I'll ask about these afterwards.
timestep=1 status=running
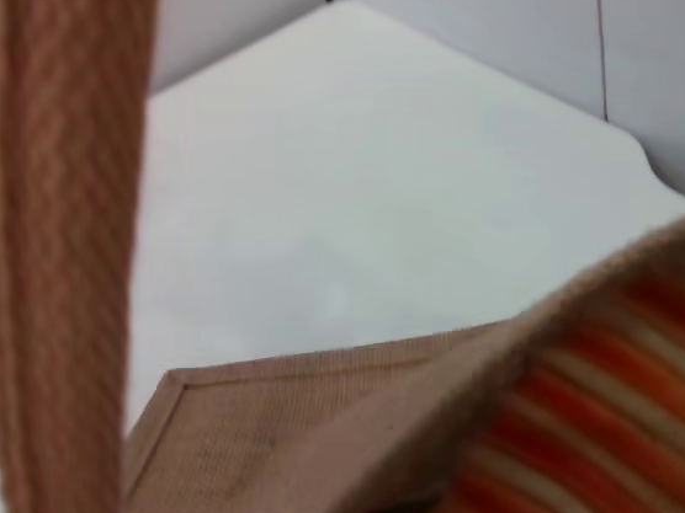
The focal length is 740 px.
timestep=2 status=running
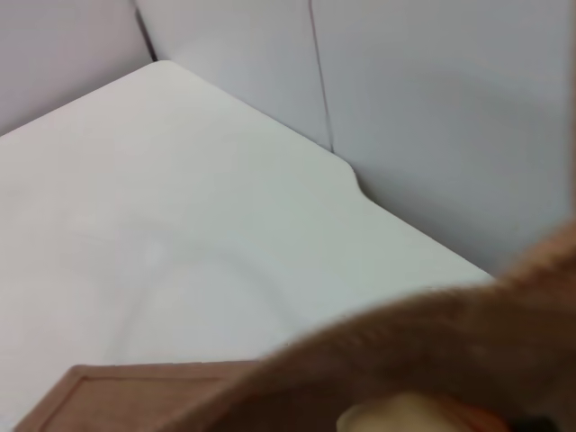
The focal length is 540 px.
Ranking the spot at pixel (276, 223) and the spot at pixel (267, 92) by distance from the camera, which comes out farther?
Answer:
the spot at pixel (267, 92)
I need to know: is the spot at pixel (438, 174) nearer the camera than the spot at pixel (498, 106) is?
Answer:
nope
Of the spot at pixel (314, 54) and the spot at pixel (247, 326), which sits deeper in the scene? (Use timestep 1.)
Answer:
the spot at pixel (314, 54)
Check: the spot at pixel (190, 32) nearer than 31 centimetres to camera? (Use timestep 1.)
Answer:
nope
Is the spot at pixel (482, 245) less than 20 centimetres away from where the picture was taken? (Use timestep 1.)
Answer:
nope
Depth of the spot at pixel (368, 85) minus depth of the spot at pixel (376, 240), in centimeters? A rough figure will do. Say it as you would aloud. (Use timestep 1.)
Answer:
sixteen centimetres
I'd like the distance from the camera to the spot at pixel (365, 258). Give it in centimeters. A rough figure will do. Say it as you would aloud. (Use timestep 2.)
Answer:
forty-four centimetres
